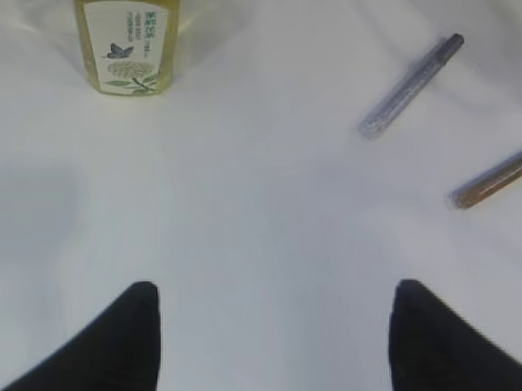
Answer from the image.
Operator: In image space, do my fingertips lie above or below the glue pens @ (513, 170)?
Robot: Below.
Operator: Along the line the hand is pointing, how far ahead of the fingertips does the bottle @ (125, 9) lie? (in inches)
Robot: 7.8 in.
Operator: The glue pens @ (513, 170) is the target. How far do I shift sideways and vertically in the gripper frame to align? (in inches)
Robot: Right: 7.7 in; down: 3.3 in.
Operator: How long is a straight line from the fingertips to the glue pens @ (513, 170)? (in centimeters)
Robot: 38.4 cm.
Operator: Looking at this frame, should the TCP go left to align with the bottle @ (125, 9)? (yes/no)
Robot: Yes.
